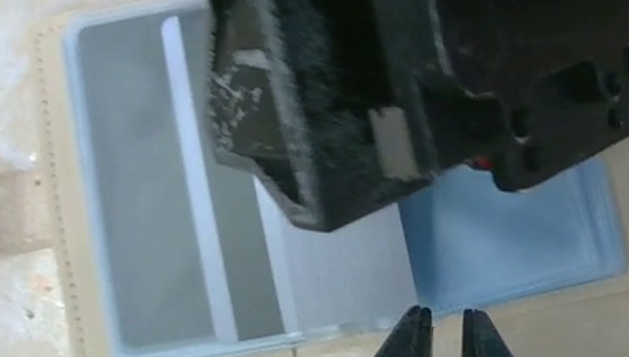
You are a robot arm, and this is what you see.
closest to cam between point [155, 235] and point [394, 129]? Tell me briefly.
Closer: point [394, 129]
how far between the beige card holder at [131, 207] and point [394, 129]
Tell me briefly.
~124 millimeters
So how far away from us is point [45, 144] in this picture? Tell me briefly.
Roughly 203 millimeters.
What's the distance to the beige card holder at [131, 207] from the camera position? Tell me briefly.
Depth: 195 millimeters.
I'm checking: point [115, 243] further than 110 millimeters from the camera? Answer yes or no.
Yes.
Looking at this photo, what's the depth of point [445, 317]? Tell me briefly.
Estimated at 107 millimeters.
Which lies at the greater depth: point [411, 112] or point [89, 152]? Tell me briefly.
Looks like point [89, 152].
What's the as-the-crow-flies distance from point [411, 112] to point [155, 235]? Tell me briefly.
~125 millimeters
